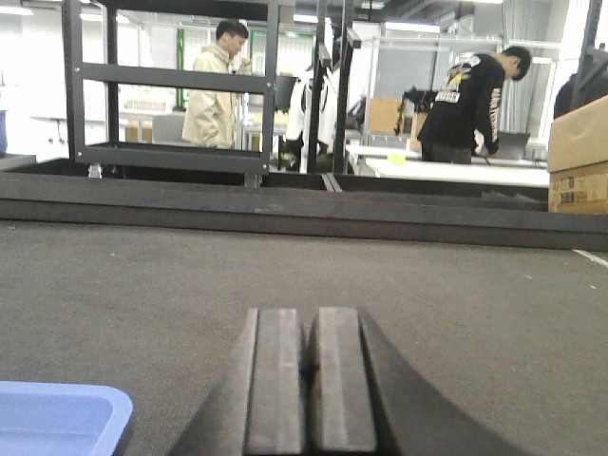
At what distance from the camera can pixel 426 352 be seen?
540 mm

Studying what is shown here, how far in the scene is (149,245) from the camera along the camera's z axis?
85.0 cm

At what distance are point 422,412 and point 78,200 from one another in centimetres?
95.9

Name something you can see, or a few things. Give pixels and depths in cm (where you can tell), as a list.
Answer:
- black rack [170,86]
- beige coat [211,118]
- cardboard box [578,161]: 99.3 cm

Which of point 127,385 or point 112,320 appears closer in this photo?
point 127,385

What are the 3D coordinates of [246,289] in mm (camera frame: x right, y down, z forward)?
(-82, 111, 680)

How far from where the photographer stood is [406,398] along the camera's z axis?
8.0cm

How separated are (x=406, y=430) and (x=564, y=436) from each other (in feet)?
1.411

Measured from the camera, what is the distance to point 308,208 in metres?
0.918

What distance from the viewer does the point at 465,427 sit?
0.072m

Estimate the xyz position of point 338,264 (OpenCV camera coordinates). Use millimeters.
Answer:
(60, 89, 803)

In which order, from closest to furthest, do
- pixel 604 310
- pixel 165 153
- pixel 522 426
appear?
1. pixel 522 426
2. pixel 604 310
3. pixel 165 153

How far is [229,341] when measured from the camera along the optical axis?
1.755 ft

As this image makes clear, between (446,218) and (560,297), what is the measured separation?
0.868 feet

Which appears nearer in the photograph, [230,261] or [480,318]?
[480,318]

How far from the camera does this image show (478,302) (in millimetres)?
681

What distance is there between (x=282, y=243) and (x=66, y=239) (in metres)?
0.393

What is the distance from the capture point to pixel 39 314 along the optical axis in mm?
573
